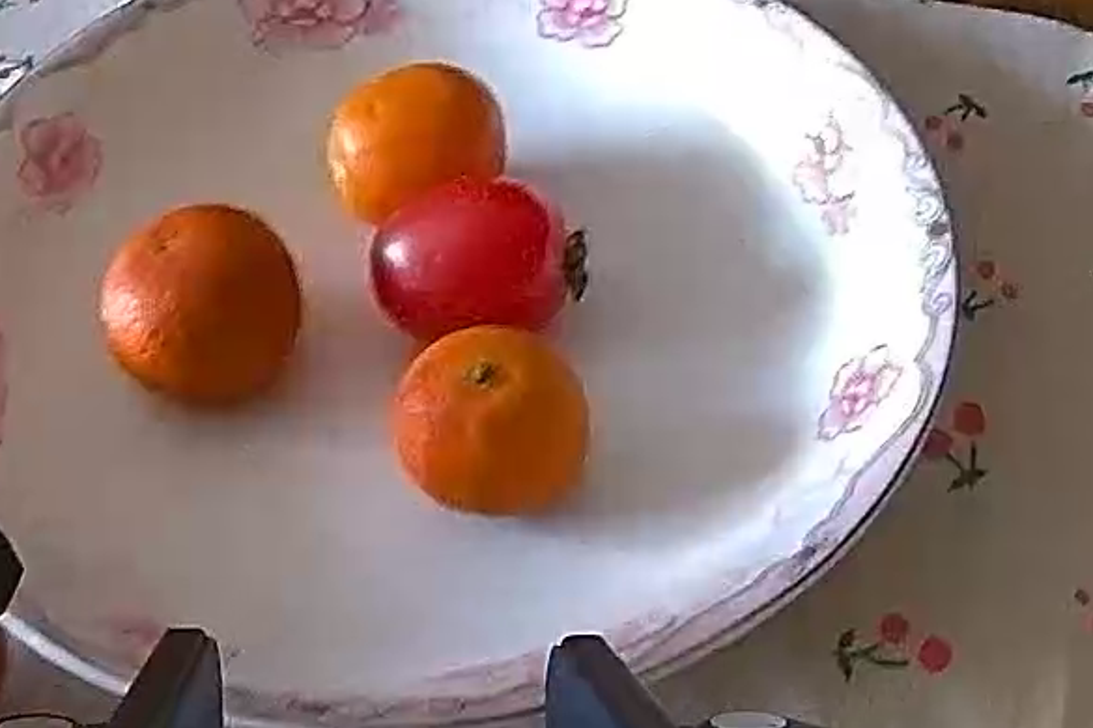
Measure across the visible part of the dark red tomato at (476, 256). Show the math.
Actual span ~ 3.7 cm
Edges: (371, 267), (585, 246)
Span in pixels = sqrt((585 - 371)**2 + (267 - 246)**2) = 215 px
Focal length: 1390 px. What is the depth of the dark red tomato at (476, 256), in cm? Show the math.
Distance from the camera = focal length * actual span / span in pixels = 1390 * 3.7 / 215 = 23.9 cm
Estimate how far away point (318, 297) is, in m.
0.26
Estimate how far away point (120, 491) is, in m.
0.23
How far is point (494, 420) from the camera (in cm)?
20.8
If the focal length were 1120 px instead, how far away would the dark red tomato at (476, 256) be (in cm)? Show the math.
Distance from the camera = focal length * actual span / span in pixels = 1120 * 3.7 / 215 = 19.3 cm
